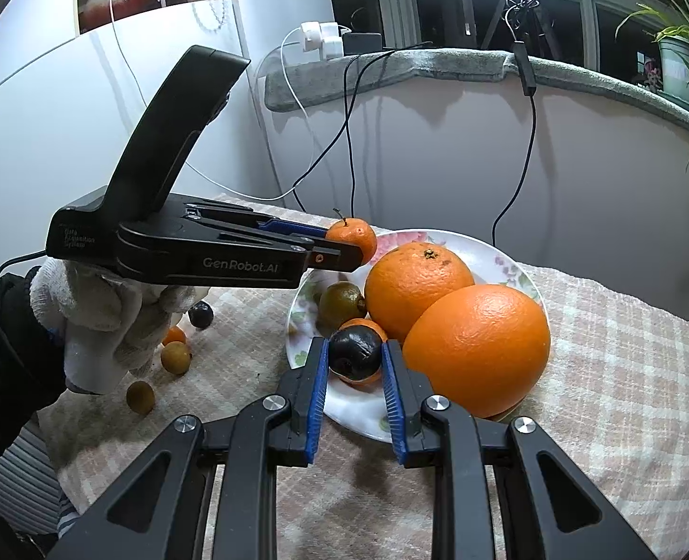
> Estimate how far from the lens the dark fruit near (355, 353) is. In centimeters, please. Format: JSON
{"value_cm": 11.3}
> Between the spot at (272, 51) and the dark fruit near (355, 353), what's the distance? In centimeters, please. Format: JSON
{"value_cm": 61.4}
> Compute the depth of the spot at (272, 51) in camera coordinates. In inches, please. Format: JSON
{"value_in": 17.6}
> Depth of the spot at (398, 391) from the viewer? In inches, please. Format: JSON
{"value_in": 3.4}
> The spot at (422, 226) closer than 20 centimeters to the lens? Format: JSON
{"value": false}
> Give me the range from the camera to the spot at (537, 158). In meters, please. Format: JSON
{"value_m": 0.287}
